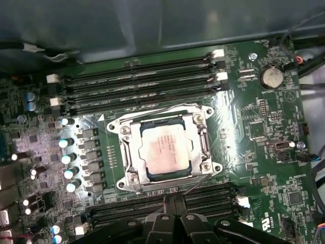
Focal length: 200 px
Question: For this image, determine the depth of the spot at [178, 39].
Options: 3.9cm | 10.5cm | 17.3cm | 6.4cm
Answer: 17.3cm

Question: For this image, determine the depth of the cpu at pixel [165, 149].
Options: 27.6cm | 18.8cm
Answer: 18.8cm

Question: For this image, determine the depth of the spot at [184, 160].
Options: 18.9cm | 71.7cm | 139.6cm | 36.8cm
Answer: 18.9cm

Question: For this image, determine the depth of the spot at [271, 167].
Options: 96.4cm | 57.2cm | 33.9cm | 20.1cm
Answer: 20.1cm

Question: For this image, determine the depth of the spot at [87, 232].
Options: 12.7cm | 9.0cm | 17.9cm
Answer: 17.9cm

